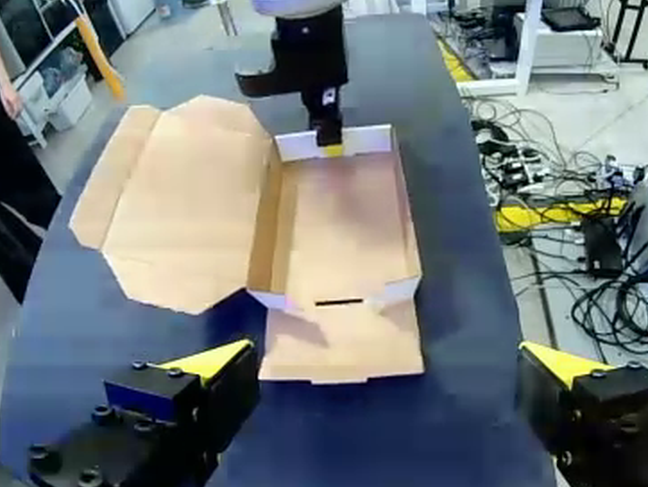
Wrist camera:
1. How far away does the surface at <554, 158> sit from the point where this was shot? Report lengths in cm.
About 131.9 centimetres from the camera.
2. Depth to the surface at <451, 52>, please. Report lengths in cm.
Somewhere near 177.7 centimetres.
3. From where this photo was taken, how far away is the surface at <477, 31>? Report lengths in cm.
It's about 172.4 centimetres away.
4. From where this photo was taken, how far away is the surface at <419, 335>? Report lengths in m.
0.324 metres or so.
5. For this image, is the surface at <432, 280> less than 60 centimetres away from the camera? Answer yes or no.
Yes
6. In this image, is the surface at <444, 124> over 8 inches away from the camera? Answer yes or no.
Yes
